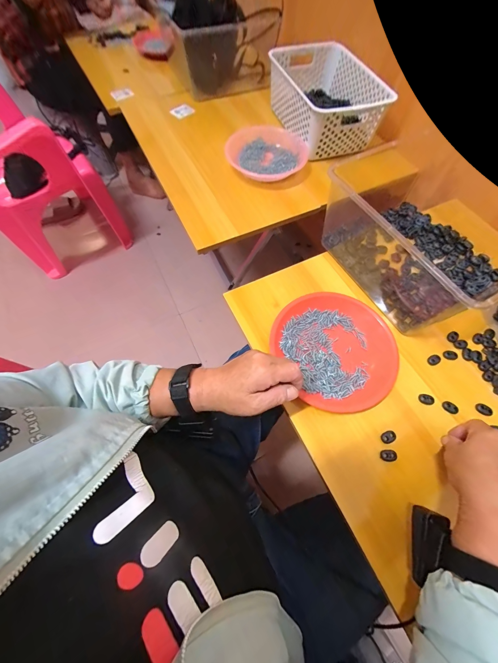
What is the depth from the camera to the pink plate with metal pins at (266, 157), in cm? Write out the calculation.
Edge pixels: (225, 154), (308, 154)
Actual size across the line of sight ≈ 20.4 cm
Size in pixels = 308 - 225 = 83 px
Focal length ≈ 250 px
Depth = focal length × actual size / size in pixels = 250 × 20.4 / 83 = 61.4 cm
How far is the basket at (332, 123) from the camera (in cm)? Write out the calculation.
Edge pixels: (270, 99), (397, 99)
Actual size across the line of sight ≈ 31.8 cm
Size in pixels = 397 - 270 = 127 px
Depth = focal length × actual size / size in pixels = 250 × 31.8 / 127 = 62.6 cm
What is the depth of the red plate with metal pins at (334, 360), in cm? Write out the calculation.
Edge pixels: (270, 351), (398, 351)
Actual size across the line of sight ≈ 20.7 cm
Size in pixels = 398 - 270 = 128 px
Depth = focal length × actual size / size in pixels = 250 × 20.7 / 128 = 40.4 cm
